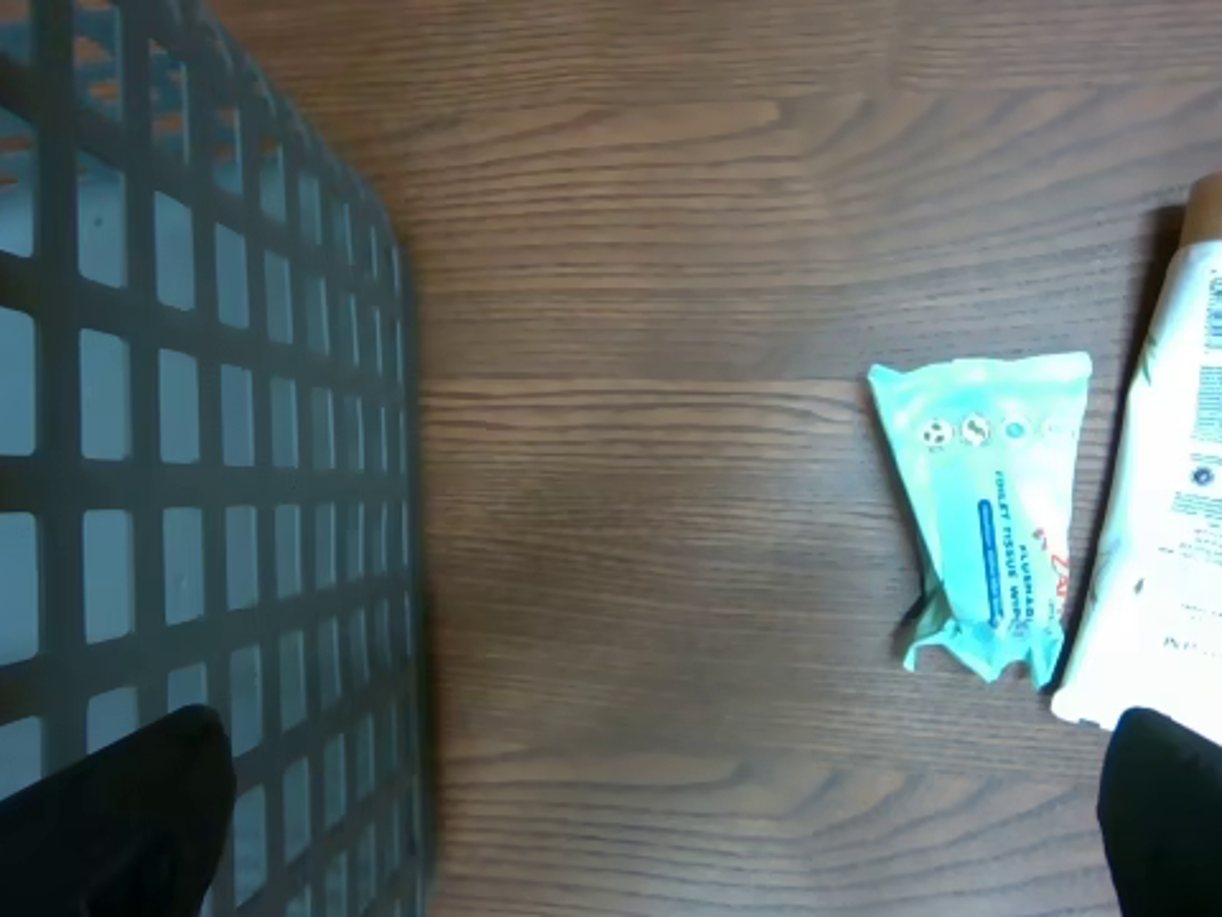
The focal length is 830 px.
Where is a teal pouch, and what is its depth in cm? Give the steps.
Position in the image: (981, 416)
Edges: (979, 359), (999, 674)
Apparent size = sqrt((999 - 979)^2 + (674 - 359)^2) = 316 px
True size: about 12.1 cm
Depth = focal length * true size / apparent size = 830 * 12.1 / 316 = 31.8 cm
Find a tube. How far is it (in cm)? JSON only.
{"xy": [1190, 602], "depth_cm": 30.0}
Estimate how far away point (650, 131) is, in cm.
36.7
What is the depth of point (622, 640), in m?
0.362
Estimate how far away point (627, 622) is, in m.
0.362
